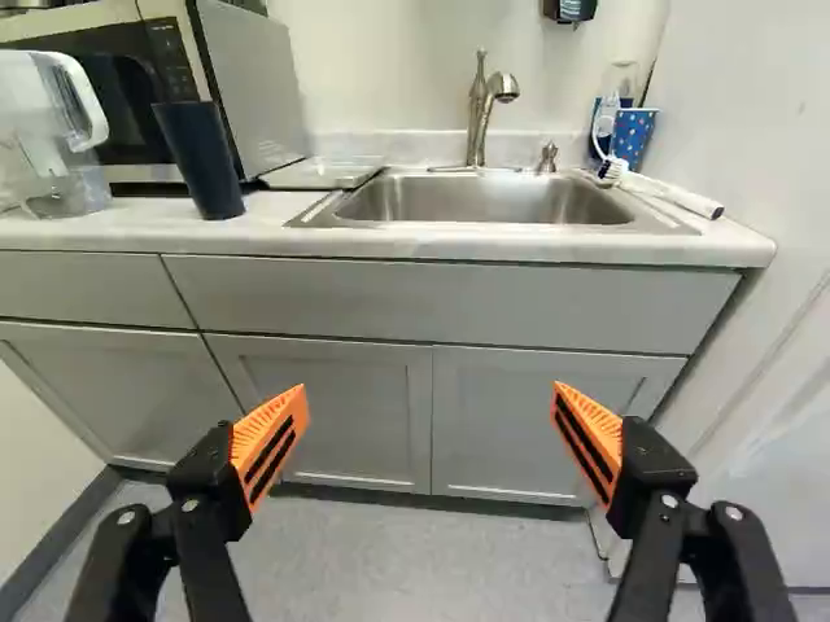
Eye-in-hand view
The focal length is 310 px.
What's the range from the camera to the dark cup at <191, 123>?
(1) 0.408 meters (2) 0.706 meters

1

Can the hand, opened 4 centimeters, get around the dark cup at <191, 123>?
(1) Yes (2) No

2

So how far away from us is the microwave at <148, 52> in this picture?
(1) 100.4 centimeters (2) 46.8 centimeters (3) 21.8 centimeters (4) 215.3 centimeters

2

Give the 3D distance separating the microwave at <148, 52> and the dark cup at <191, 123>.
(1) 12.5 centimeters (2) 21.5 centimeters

2

